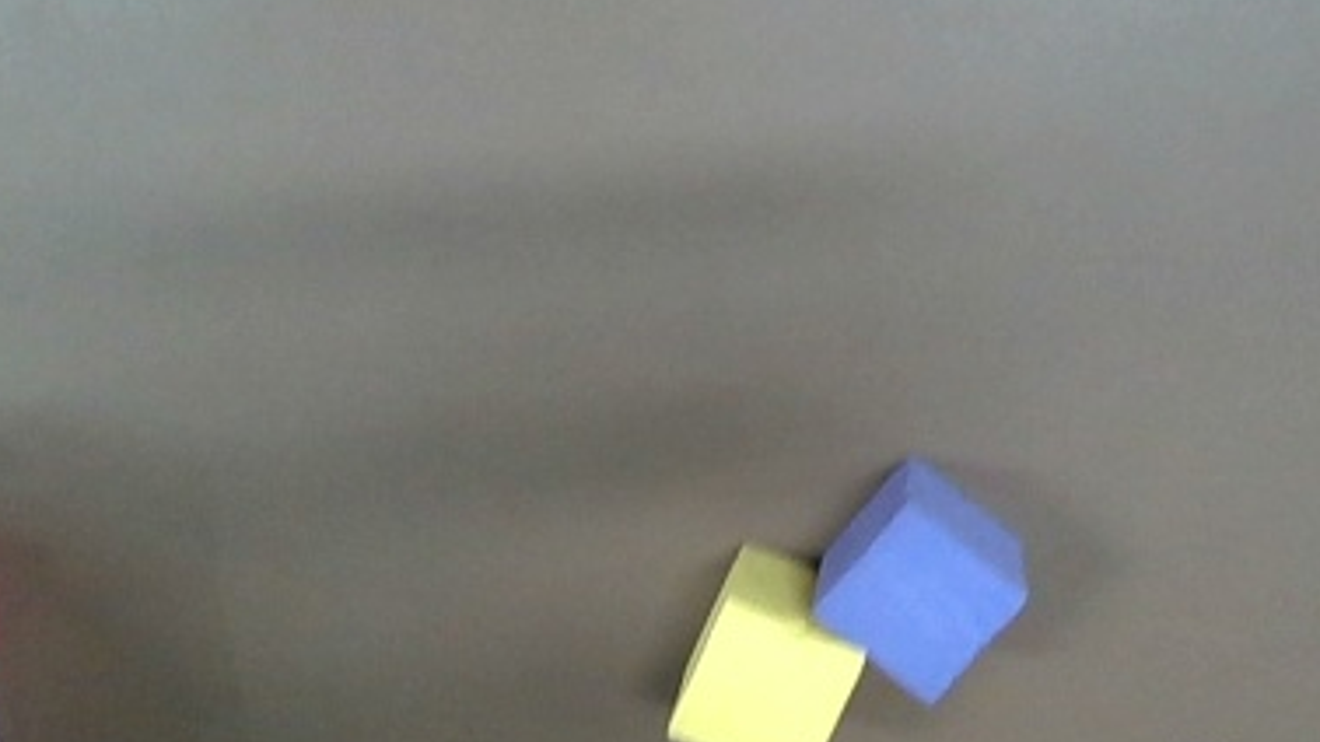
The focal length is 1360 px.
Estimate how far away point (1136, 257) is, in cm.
53.6
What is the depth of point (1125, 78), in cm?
52.3
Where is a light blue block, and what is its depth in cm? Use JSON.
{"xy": [926, 586], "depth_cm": 50.9}
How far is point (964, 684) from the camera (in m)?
0.58
